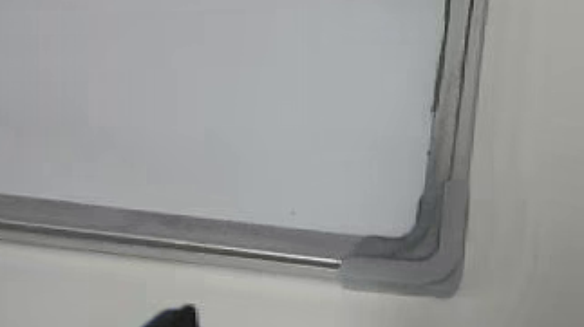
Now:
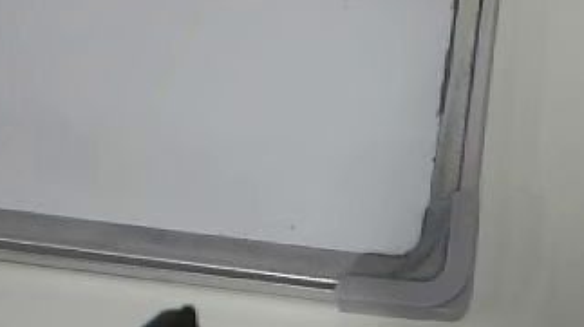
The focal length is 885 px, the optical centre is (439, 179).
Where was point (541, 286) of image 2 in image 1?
[525, 267]
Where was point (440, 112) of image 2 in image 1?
[433, 111]
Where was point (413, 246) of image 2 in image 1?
[409, 230]
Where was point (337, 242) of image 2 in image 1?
[338, 227]
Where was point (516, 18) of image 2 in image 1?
[502, 24]
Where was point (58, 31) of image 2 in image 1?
[81, 35]
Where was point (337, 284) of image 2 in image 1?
[339, 264]
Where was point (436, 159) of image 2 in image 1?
[429, 152]
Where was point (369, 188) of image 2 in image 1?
[368, 178]
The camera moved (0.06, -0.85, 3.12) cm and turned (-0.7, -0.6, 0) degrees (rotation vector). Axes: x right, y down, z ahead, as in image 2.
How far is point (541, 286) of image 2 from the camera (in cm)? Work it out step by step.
Same point in image 1: (525, 267)
Lens distortion: small
Without the rotation = (525, 267) rotated by (0.7, 0.6, 0) degrees = (534, 256)
Parallax in y = 256 - 286 = -30 px
Pixels from centre = 256 - 179 = 77 px
Depth = (focal length * move down - pixels from centre * move ahead) / parallax = (885 * (-0.85) - 77 * 3.12) / (-30) = (-752.25 - 240.24) / (-30) = -992.49 / (-30) = 33.1 cm
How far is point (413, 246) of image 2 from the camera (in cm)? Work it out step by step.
Same point in image 1: (409, 230)
Lens distortion: small
Without the rotation = (409, 230) rotated by (0.7, 0.6, 0) degrees = (418, 219)
Parallax in y = 219 - 246 = -27 px
Pixels from centre = 219 - 179 = 40 px
Depth = (focal length * move down - pixels from centre * move ahead) / parallax = (885 * (-0.85) - 40 * 3.12) / (-27) = (-752.25 - 124.8) / (-27) = -877.05 / (-27) = 32.5 cm
